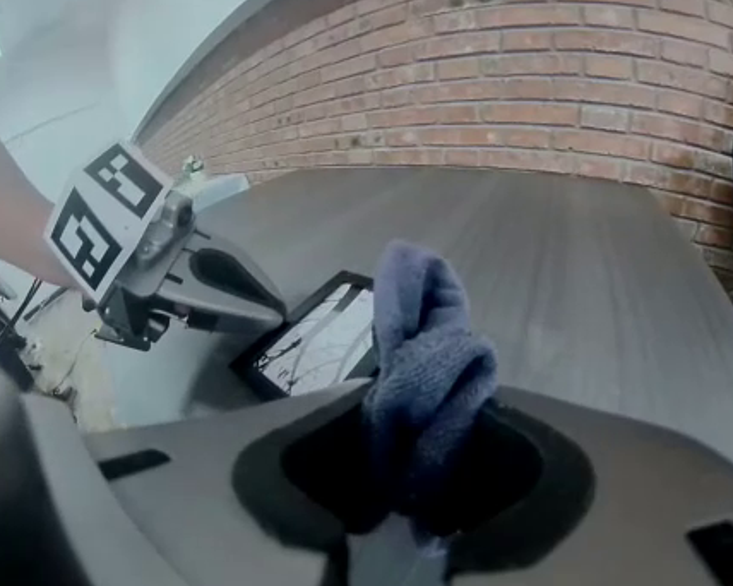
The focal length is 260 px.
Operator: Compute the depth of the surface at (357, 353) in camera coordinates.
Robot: 20.9 centimetres
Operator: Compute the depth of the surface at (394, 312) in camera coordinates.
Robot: 10.5 centimetres
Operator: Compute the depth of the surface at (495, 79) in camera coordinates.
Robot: 43.6 centimetres
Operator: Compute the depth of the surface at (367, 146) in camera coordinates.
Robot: 77.3 centimetres
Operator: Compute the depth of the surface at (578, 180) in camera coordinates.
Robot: 42.7 centimetres
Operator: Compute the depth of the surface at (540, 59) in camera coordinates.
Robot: 34.7 centimetres
